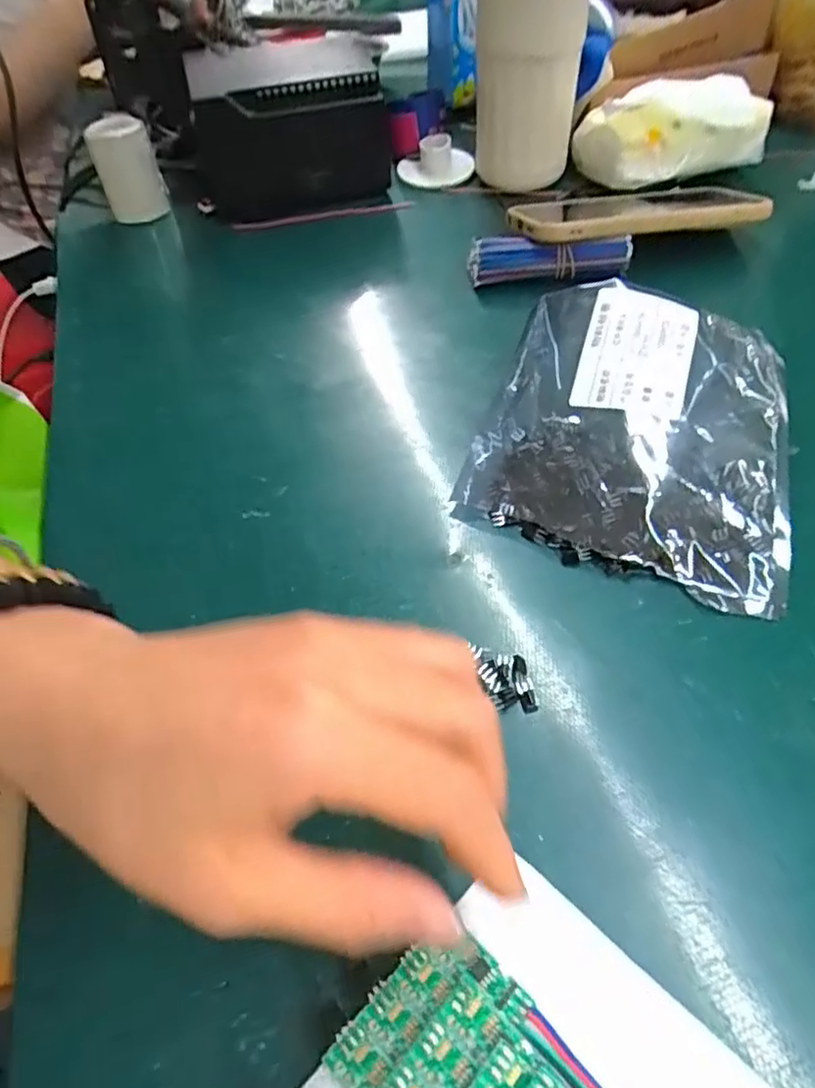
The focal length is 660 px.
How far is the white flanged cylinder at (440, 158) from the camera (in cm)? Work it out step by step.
Endpoints: (396, 166), (475, 166)
Physical span: about 6.7 cm
Span in pixels = 475 - 396 = 79 px
Depth = focal length * physical span / span in pixels = 660 * 6.7 / 79 = 56.0 cm
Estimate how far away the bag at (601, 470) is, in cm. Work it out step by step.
Endpoints: (467, 454), (791, 570)
Physical span: about 16.3 cm
Span in pixels = sqrt((791 - 467)^2 + (570 - 454)^2) = 344 px
Depth = focal length * physical span / span in pixels = 660 * 16.3 / 344 = 31.3 cm
